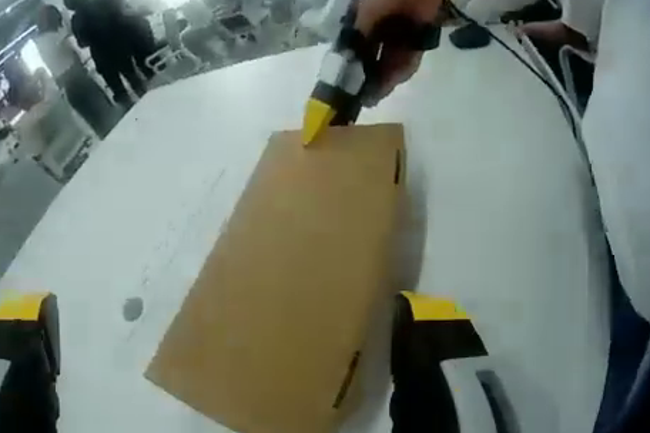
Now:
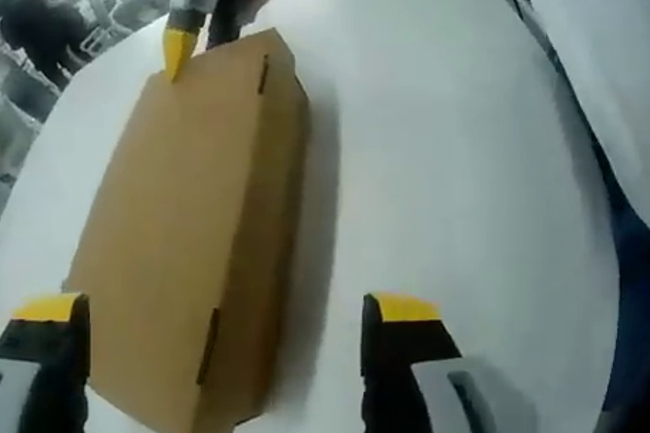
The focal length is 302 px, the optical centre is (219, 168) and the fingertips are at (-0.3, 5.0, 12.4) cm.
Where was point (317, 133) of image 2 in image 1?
[408, 207]
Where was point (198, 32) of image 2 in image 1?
[337, 108]
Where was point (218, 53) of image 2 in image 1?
[352, 132]
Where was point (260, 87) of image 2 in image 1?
[395, 178]
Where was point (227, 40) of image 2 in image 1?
[350, 118]
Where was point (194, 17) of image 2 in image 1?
[337, 94]
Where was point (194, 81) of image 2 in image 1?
[330, 153]
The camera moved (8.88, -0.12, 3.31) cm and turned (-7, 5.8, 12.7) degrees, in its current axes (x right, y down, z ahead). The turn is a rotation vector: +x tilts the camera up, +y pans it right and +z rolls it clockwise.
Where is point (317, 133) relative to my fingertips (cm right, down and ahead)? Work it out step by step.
In image 1: (408, 207)
Lens distortion: too large to triangulate
Estimated depth ≈ 26.9 cm
Right of the camera ≈ 9.1 cm
Down from the camera ≈ -3.3 cm
From the fingertips = (right, down, depth) - fingertips = (9.1, -3.3, 26.9) - (-0.3, 5.0, 12.4) = (9.4, -8.3, 14.5) cm
Would the fingertips close on that exact spot? no
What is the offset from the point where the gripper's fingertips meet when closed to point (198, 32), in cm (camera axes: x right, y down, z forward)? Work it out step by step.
In image 1: (337, 108)
Lens distortion: too large to triangulate
Estimated depth ≈ 25.3 cm
Right of the camera ≈ -1.8 cm
Down from the camera ≈ -12.3 cm
From the fingertips = (right, down, depth) - fingertips = (-1.8, -12.3, 25.3) - (-0.3, 5.0, 12.4) = (-1.5, -17.3, 12.9) cm
Would the fingertips close on that exact spot? no
